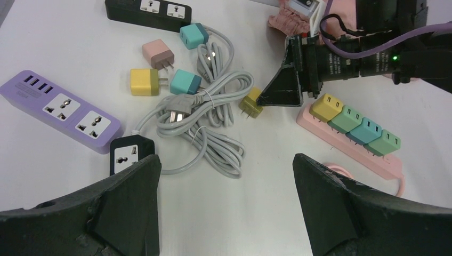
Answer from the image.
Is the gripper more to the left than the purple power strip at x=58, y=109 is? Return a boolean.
false
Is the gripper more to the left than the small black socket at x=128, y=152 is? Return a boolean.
false
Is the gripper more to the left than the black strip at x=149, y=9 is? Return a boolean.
false
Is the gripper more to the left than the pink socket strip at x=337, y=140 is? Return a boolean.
true
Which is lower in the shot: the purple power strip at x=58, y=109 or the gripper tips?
the gripper tips
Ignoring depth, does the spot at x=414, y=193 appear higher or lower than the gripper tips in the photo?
lower
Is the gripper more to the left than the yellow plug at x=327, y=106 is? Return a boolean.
true
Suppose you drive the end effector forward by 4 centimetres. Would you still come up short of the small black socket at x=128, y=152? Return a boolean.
true
